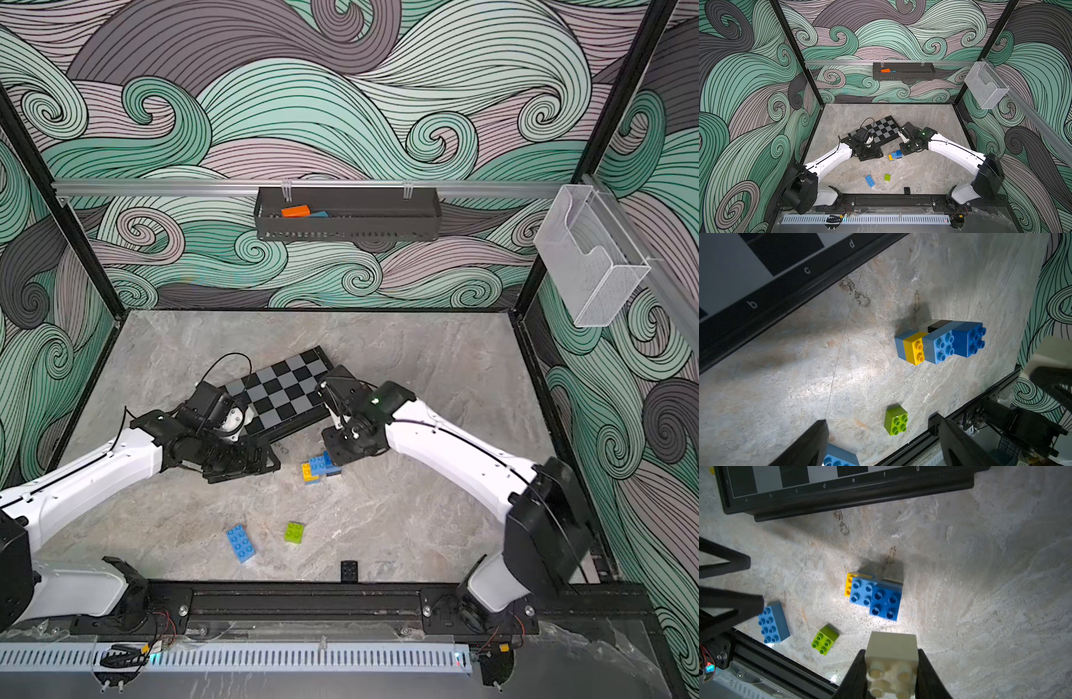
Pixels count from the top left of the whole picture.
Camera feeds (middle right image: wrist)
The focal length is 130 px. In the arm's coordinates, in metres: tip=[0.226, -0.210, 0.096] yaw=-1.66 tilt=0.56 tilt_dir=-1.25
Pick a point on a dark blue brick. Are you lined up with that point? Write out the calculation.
Dark blue brick: pixel (966, 340)
Where the gripper would land: (849, 377)
Offset right in the picture ~ 0.119 m
Offset up in the picture ~ 0.047 m
Picture right, in the arm's axes = (cos(yaw), sin(yaw)) = (cos(-1.66), sin(-1.66)) = (-0.089, -0.996)
Picture up, in the arm's axes = (-sin(yaw), cos(yaw)) = (0.996, -0.089)
Move = offset right * picture right + offset up * picture up = 0.119 * (-0.089, -0.996) + 0.047 * (0.996, -0.089) = (0.036, -0.123) m
New position = tip + move = (0.226, -0.210) + (0.036, -0.123) = (0.262, -0.333) m
Length of the move = sqrt(0.036**2 + (-0.123)**2) = 0.128 m
Lined up (within 0.02 m)? 0.128 >= 0.02, so no
